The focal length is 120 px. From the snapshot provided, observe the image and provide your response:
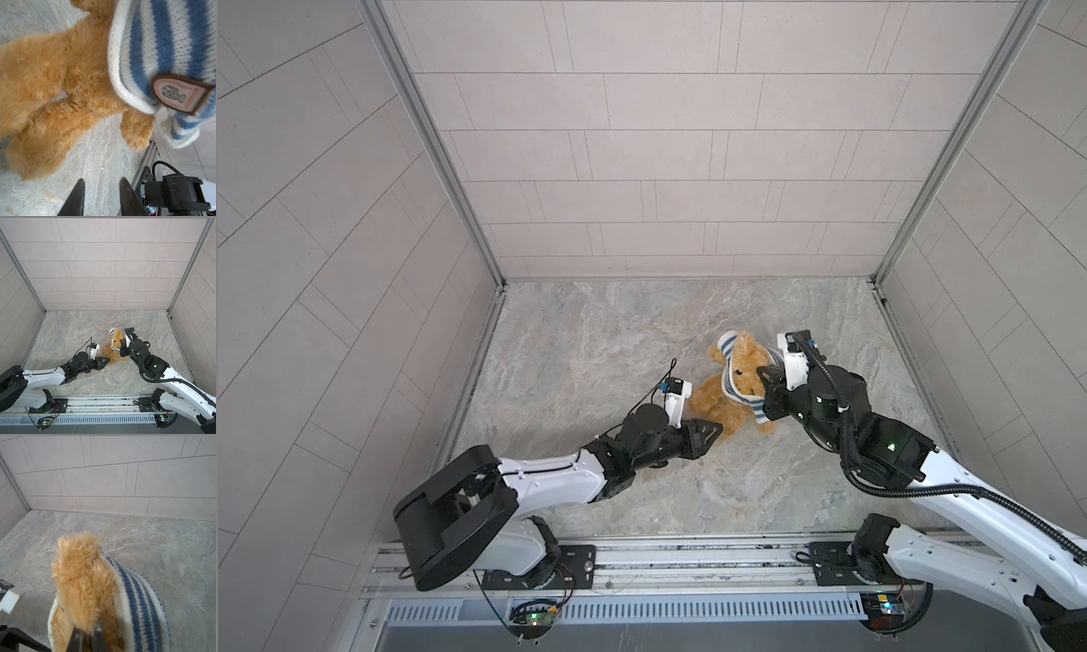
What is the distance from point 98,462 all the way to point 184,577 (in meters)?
0.487

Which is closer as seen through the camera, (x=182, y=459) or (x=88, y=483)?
(x=182, y=459)

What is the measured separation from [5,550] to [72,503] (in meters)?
0.413

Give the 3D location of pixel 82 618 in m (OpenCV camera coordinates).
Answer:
(-0.017, 0.045, 0.074)

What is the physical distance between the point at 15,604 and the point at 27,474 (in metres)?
0.695

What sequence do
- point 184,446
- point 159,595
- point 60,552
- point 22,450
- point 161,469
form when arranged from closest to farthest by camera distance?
point 60,552 → point 159,595 → point 184,446 → point 161,469 → point 22,450

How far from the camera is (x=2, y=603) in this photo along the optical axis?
14.6 cm

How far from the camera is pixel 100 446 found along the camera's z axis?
474 millimetres

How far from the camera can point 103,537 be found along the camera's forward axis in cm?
52.3

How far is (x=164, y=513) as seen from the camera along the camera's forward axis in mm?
591

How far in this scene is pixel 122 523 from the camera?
1.877 ft

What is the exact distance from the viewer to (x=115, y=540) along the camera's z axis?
50.7 centimetres

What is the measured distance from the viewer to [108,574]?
95 millimetres

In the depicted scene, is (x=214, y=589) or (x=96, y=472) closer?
(x=214, y=589)

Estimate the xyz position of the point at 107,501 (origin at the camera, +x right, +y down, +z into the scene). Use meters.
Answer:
(-0.010, -0.191, 0.614)

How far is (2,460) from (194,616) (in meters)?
0.984

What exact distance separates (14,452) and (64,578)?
76.4 cm

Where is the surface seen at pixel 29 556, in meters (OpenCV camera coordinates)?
(-0.343, 0.052, 0.474)

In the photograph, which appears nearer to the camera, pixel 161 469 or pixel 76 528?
pixel 161 469

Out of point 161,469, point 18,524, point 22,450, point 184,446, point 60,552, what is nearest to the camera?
point 60,552

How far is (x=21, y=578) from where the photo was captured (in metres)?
0.408

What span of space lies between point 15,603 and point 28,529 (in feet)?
1.823

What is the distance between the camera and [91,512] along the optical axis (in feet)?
2.216
